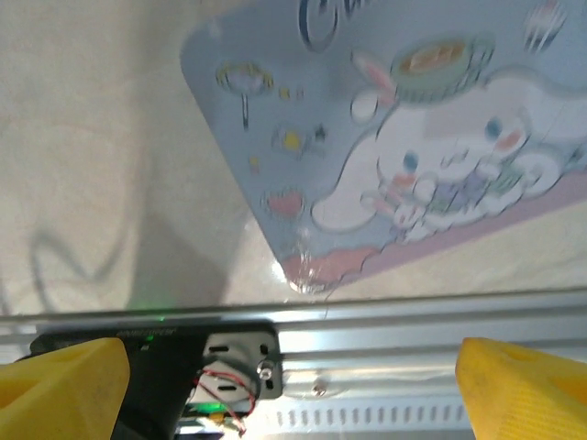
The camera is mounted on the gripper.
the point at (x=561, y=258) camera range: 24.7cm.
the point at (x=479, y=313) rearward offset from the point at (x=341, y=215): 6.7cm.
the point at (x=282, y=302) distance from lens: 27.1cm.
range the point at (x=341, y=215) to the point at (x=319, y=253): 3.4cm.
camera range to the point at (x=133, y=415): 22.7cm.
